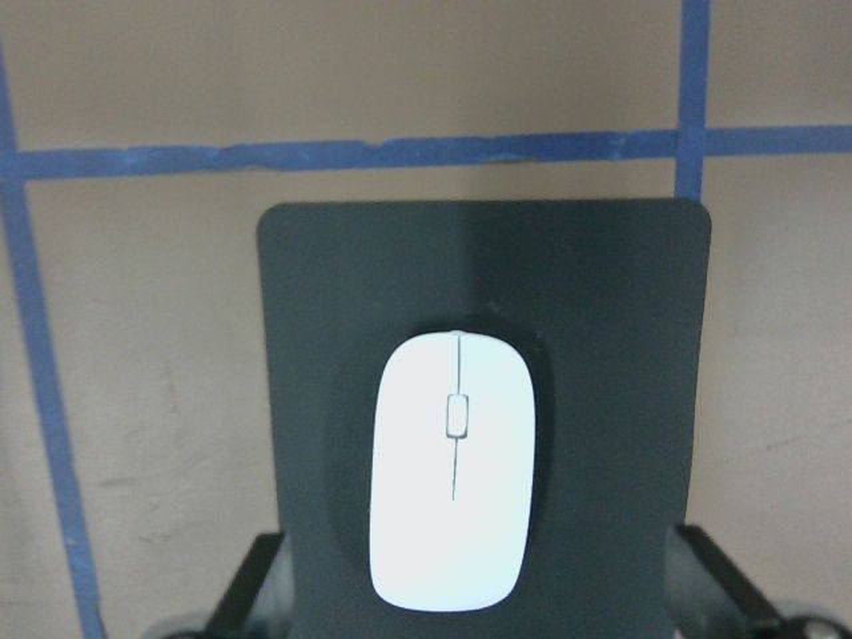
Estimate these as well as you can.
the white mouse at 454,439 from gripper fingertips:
5.8 centimeters.
